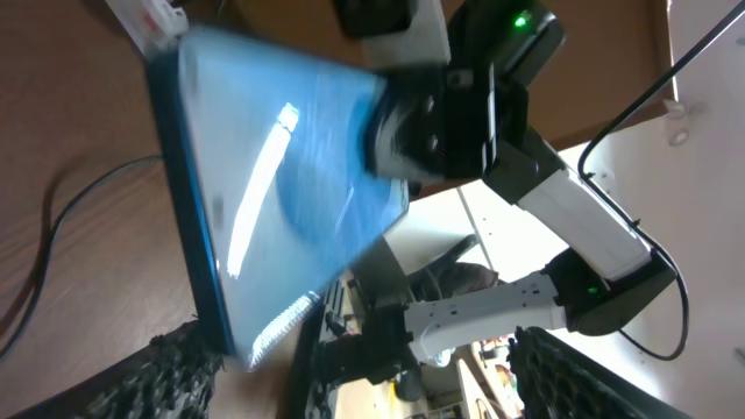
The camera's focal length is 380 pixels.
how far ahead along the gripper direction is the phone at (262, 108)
2.7cm
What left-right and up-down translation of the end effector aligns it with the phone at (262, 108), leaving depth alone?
2.7cm to the left, 5.3cm up
